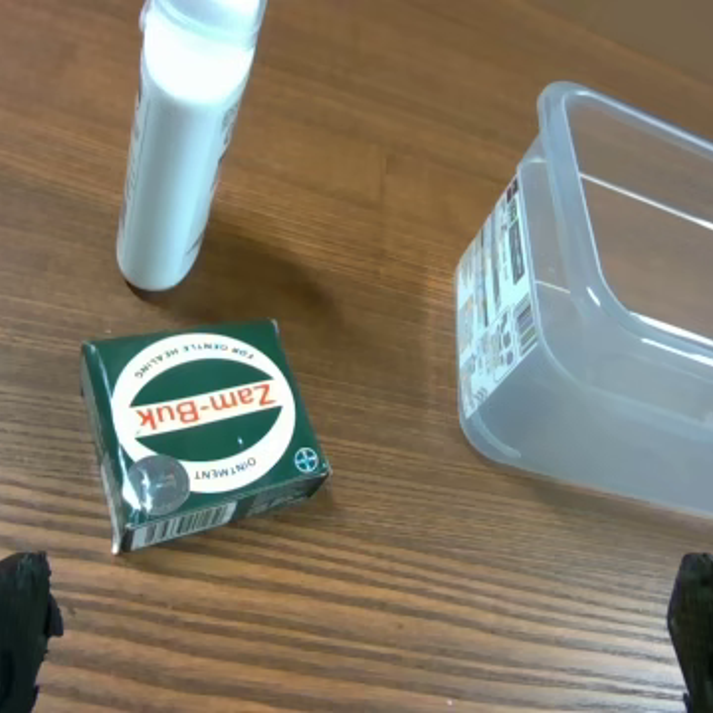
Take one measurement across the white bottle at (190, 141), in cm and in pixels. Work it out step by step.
Real size ≈ 2.7 cm
Opposite edges: (133, 129), (224, 149)
Apparent size = √((224 - 133)² + (149 - 129)²) = 93 px
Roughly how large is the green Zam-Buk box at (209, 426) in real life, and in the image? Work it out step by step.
Real size ≈ 6.2 cm
Opposite edges: (98, 448), (304, 408)
Apparent size = √((304 - 98)² + (448 - 408)²) = 210 px
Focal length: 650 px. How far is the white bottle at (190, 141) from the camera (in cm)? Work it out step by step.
Depth = focal length · real size / apparent size = 650 · 2.7 / 93 = 18.9 cm
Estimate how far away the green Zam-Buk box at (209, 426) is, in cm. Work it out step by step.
Depth = focal length · real size / apparent size = 650 · 6.2 / 210 = 19.2 cm
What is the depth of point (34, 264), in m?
0.235
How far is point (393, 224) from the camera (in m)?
0.323
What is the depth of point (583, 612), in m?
0.238
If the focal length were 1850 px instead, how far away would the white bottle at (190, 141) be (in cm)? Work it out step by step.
Depth = focal length · real size / apparent size = 1850 · 2.7 / 93 = 53.7 cm
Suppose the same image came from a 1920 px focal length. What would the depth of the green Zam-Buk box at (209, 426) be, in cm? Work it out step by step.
Depth = focal length · real size / apparent size = 1920 · 6.2 / 210 = 56.7 cm
